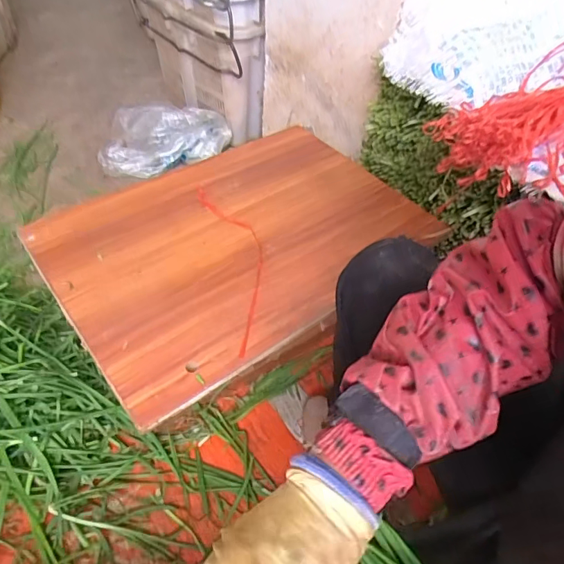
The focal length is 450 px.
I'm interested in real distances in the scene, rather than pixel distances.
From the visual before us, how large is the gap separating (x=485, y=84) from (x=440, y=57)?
8.9 centimetres

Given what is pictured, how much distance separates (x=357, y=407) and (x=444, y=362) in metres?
0.07

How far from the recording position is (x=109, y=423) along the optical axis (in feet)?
2.50

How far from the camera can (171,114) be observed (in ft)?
4.04

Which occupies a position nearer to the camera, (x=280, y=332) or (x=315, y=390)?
(x=280, y=332)

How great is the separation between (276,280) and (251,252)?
65mm

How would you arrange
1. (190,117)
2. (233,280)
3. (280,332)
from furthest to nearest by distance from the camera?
1. (190,117)
2. (233,280)
3. (280,332)

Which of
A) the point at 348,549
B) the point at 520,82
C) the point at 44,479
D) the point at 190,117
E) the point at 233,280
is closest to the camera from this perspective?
the point at 348,549

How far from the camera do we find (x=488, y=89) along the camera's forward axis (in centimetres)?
74.3

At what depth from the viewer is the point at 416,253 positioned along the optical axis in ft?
1.56

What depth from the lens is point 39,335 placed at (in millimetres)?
843

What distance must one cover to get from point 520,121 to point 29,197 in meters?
1.21

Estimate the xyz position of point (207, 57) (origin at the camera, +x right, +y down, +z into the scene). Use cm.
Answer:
(-20.9, -63.0, 127.4)

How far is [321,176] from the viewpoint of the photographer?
32.31 inches

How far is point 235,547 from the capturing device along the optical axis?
0.832 feet

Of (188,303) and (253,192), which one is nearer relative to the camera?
(188,303)

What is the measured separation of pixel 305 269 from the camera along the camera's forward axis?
670mm

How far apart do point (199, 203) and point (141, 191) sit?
117mm

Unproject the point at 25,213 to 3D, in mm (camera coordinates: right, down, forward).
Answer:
(-698, -186, 1236)

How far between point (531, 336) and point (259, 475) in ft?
1.88

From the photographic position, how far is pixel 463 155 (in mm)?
669

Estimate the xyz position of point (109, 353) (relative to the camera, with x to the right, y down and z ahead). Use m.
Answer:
(-0.210, 0.086, 0.553)

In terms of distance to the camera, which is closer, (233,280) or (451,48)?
(233,280)
